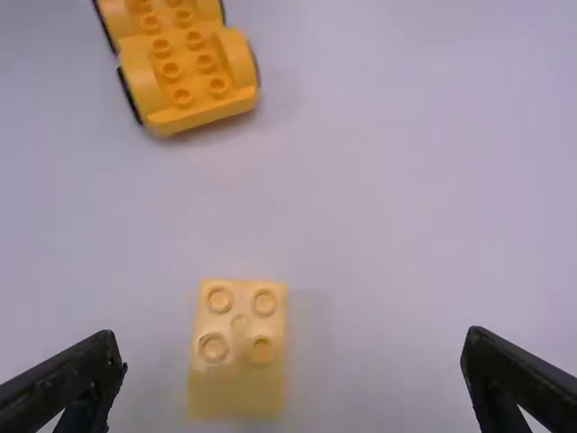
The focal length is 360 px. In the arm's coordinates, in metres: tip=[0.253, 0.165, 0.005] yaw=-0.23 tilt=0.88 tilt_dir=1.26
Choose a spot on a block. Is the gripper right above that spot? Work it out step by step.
Block: pixel (237, 346)
Spot straight below the gripper: (284, 356)
Error right in the image ~ -0.016 m
Error up in the image ~ 0.002 m
Image right, in the arm's axes = (cos(yaw), sin(yaw)) = (cos(-0.23), sin(-0.23)) = (0.974, -0.228)
Image up, in the arm's axes = (-sin(yaw), cos(yaw)) = (0.228, 0.974)
Move = error right * image right + error up * image up = -0.016 * (0.974, -0.228) + 0.002 * (0.228, 0.974) = (-0.015, 0.006) m
New position = tip + move = (0.253, 0.165) + (-0.015, 0.006) = (0.238, 0.171) m
Length of the move = sqrt((-0.015)**2 + 0.006**2) = 0.016 m
Lined up (within 0.02 m)? 0.016 < 0.02, so yes
